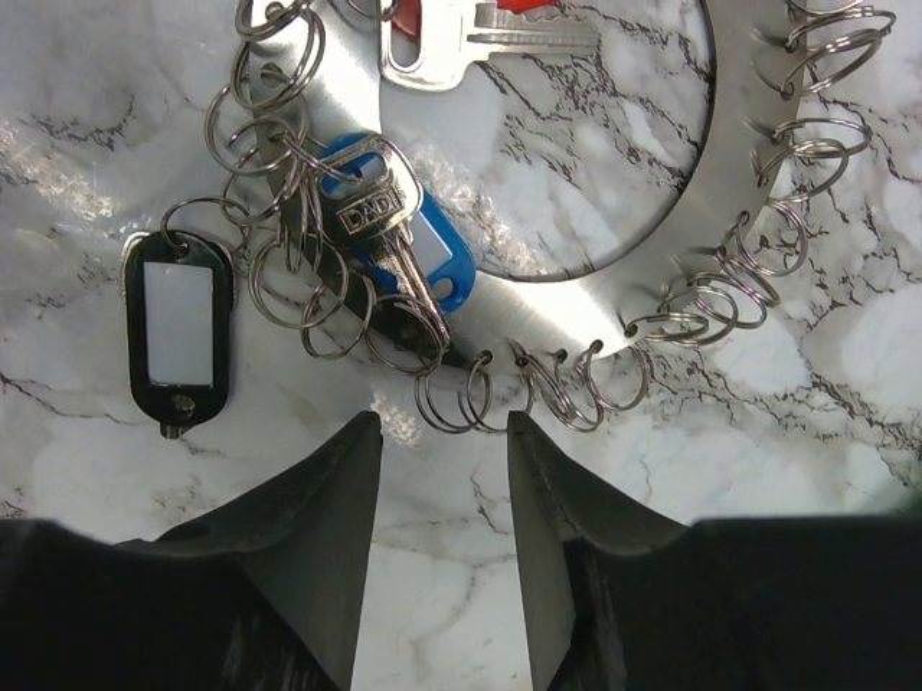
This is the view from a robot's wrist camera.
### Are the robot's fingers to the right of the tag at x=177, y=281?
Yep

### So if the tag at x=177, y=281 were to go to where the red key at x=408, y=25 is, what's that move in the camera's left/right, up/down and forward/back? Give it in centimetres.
Right 5.3 centimeters, up 5.4 centimeters, back 0.8 centimeters

